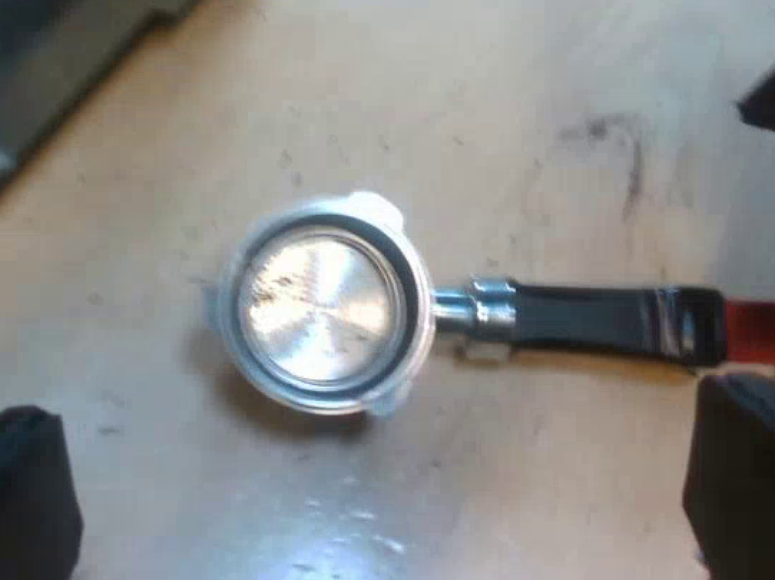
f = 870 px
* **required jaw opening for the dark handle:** 20 mm.
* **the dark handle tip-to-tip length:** 66 mm.
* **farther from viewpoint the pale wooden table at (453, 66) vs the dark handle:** The pale wooden table.
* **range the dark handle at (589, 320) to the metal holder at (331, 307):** 82 mm.
